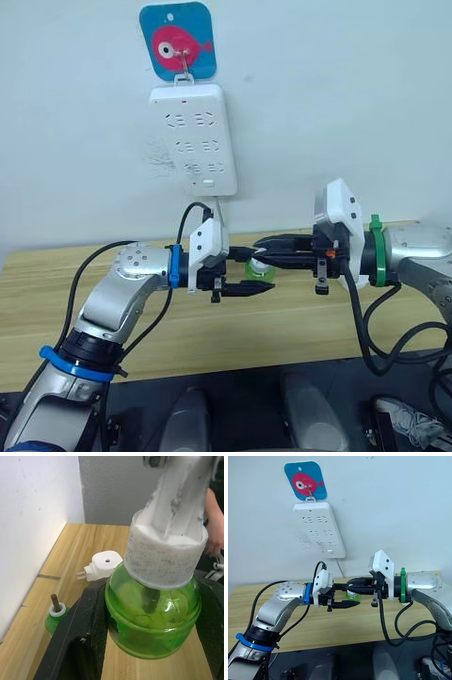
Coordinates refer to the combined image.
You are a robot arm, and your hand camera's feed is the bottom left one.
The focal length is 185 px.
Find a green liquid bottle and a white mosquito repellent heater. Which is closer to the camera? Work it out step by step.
Green liquid bottle: at (151, 619), depth ≈ 6.6 cm
White mosquito repellent heater: at (105, 564), depth ≈ 33.9 cm
Depths: 6.6 < 33.9
Closer: green liquid bottle
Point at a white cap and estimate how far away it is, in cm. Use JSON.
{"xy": [165, 551], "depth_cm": 5.5}
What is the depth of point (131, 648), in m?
0.08
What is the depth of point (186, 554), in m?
0.06
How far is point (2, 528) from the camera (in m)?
0.25
